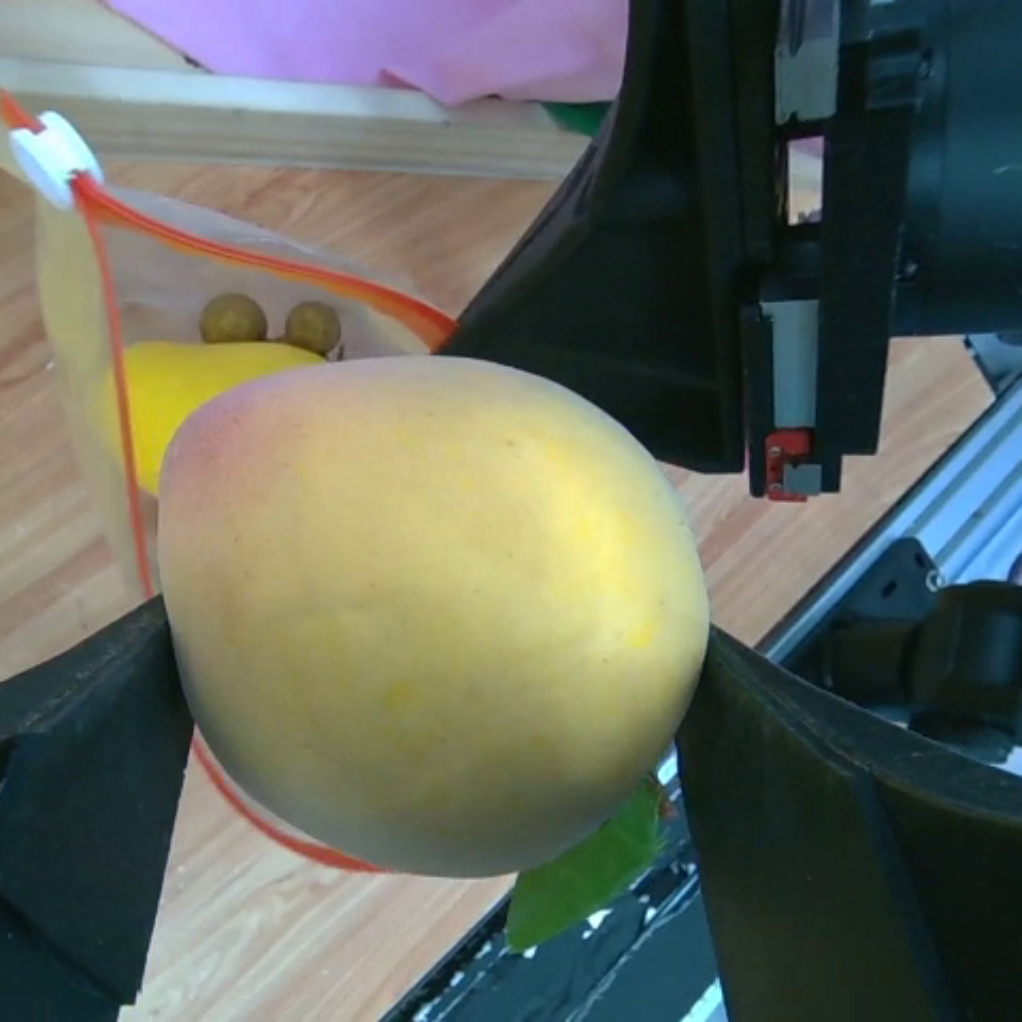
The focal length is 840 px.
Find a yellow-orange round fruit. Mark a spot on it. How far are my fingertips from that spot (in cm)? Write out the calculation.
Where the fingertips would meet: at (436, 622), depth: about 14.9 cm
Yellow-orange round fruit: at (435, 590), depth: about 10.3 cm
Ahead = object depth - fingertip depth = 10.3 - 14.9 = -4.6 cm
Right of the fingertips: about 0.0 cm
Down from the fingertips: about -1.0 cm
Distance = sqrt(ahead^2 + right^2 + down^2) = sqrt((-4.6)^2 + 0.0^2 + (-1.0)^2) = 4.7 cm
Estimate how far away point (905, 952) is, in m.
0.07
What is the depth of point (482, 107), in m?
0.42
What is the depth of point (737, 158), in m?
0.12
